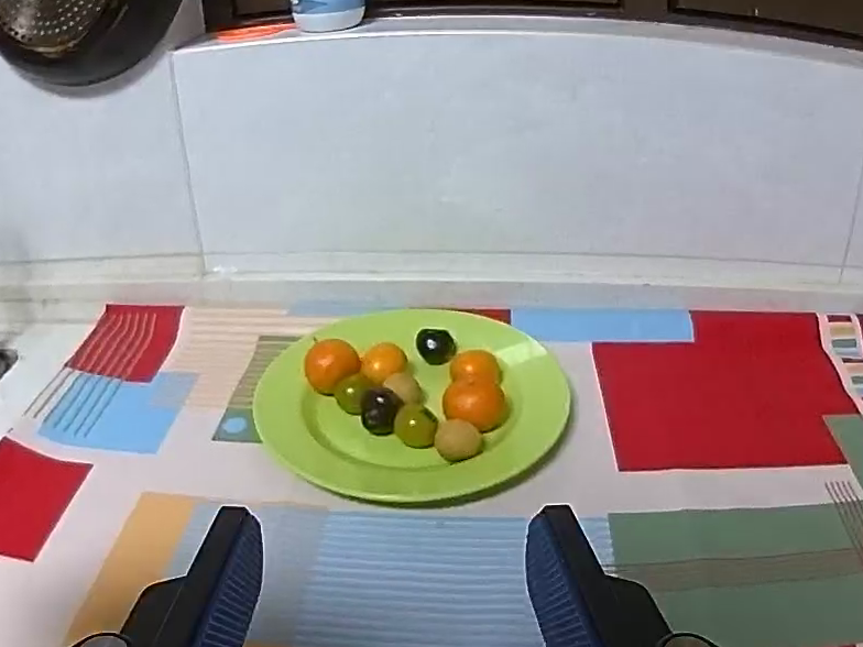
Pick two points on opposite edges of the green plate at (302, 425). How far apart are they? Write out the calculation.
True size ≈ 21.8 cm
Edges: (252, 407), (570, 407)
Apparent size = 570 - 252 = 318 px
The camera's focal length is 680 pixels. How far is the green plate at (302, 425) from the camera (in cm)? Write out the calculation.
Distance from the camera = focal length · true size / apparent size = 680 · 21.8 / 318 = 46.6 cm
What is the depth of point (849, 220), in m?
0.495
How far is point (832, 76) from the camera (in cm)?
43.4
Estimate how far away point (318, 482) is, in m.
0.396
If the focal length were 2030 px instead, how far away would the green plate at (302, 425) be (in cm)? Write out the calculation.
Distance from the camera = focal length · true size / apparent size = 2030 · 21.8 / 318 = 139.2 cm
